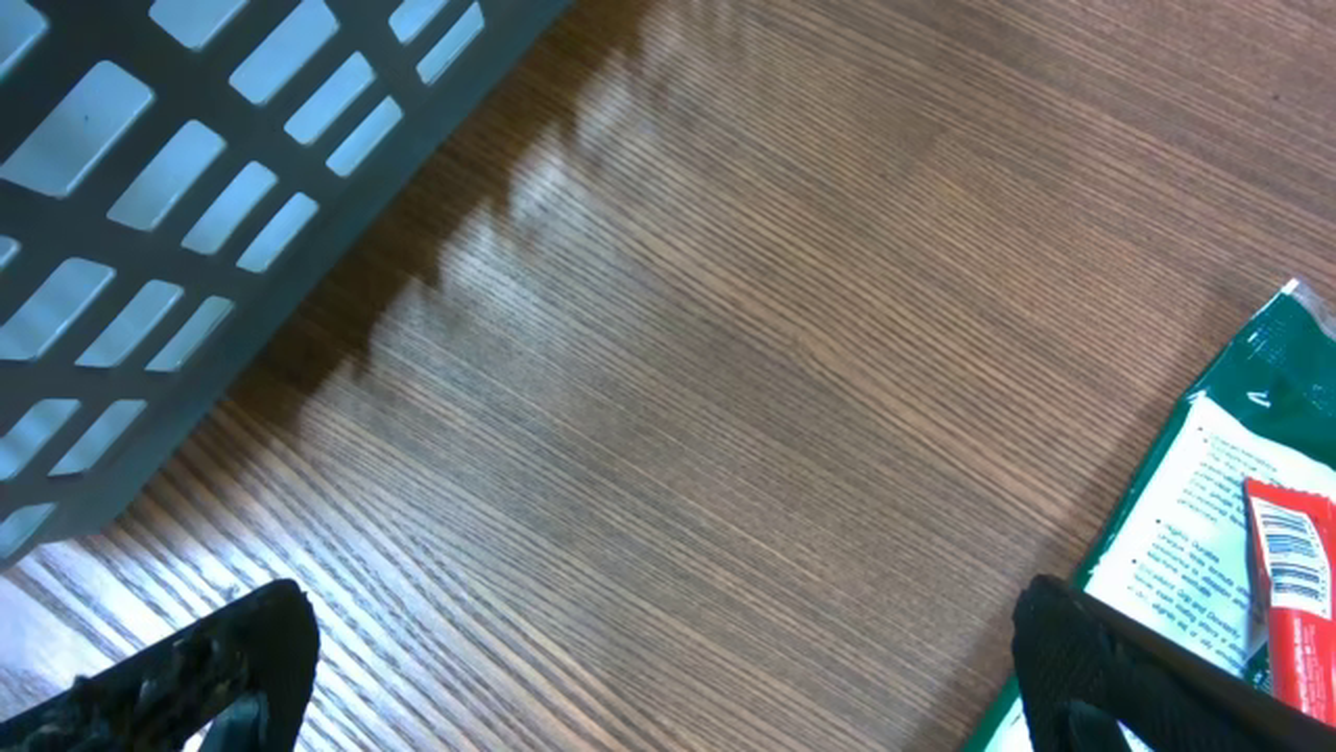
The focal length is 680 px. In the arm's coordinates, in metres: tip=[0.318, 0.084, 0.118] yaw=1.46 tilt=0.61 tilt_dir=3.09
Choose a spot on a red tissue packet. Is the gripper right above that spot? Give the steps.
Red tissue packet: at (1291, 531)
Where the gripper would land: (682, 541)
Error right in the image ≈ 0.179 m
Error up in the image ≈ 0.007 m
Image right, in the arm's axes = (cos(yaw), sin(yaw)) = (cos(1.46), sin(1.46)) = (0.111, 0.994)
Image up, in the arm's axes = (-sin(yaw), cos(yaw)) = (-0.994, 0.111)
Move = error right × image right + error up × image up = 0.179 × (0.111, 0.994) + 0.007 × (-0.994, 0.111) = (0.013, 0.179) m
New position = tip + move = (0.318, 0.084) + (0.013, 0.179) = (0.331, 0.263) m
Distance to move = √(0.013² + 0.179²) = 0.179 m
Lined up (within 0.02 m)? 0.179 ≥ 0.02, so no
